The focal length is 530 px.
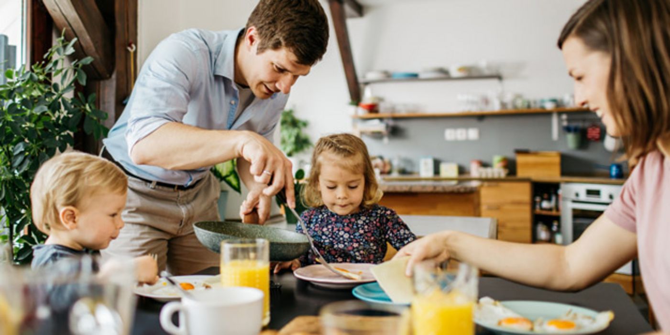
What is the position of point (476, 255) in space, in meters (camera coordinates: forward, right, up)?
(1.21, 0.32, -0.20)

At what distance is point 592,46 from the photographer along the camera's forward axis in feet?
3.33

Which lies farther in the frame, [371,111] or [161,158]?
[371,111]

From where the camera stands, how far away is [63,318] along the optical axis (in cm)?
56

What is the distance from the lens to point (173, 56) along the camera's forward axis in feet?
5.44

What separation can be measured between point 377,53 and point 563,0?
2249 millimetres

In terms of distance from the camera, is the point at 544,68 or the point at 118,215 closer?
the point at 118,215

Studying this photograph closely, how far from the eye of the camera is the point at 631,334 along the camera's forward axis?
0.89 m

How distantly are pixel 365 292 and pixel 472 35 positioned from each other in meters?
5.81

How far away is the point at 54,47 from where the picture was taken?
222 cm

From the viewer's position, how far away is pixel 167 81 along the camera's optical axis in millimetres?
1607

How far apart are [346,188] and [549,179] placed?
4.14 meters

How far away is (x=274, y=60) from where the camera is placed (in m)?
1.63

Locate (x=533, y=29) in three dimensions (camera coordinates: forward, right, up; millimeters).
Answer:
(6160, 2304, 1592)

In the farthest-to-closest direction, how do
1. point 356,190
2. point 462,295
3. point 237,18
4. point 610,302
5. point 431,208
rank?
point 431,208 > point 237,18 > point 356,190 > point 610,302 > point 462,295

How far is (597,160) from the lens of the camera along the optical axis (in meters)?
5.86

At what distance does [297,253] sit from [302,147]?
5833mm

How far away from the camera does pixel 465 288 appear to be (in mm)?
729

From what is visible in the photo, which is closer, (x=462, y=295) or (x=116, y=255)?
(x=462, y=295)

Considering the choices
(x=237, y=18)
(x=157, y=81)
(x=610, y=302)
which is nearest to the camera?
(x=610, y=302)

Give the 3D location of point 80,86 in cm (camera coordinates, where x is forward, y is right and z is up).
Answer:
(268, -128, 41)

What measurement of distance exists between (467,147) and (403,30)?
1.68 m

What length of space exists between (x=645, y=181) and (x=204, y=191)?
4.79 feet
